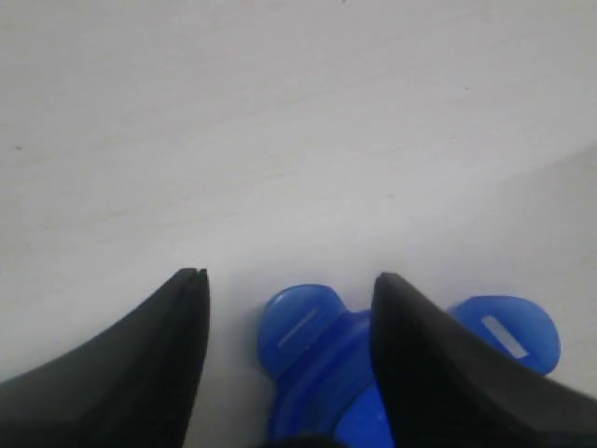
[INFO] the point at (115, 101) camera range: 17.3 centimetres.
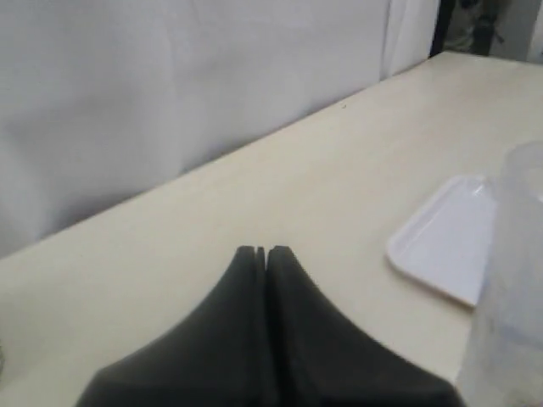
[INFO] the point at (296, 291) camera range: 9.1 centimetres.
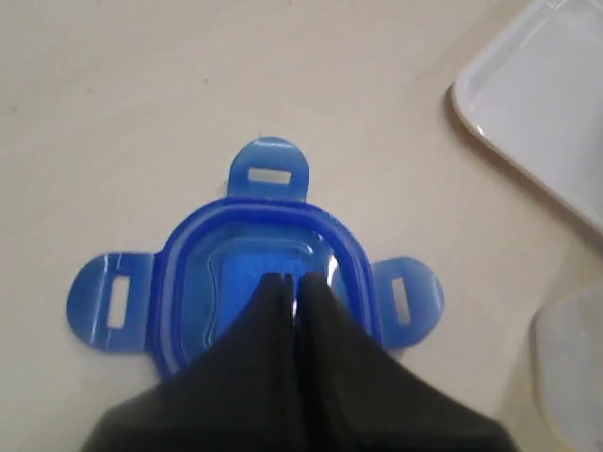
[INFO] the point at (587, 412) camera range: 15.9 centimetres.
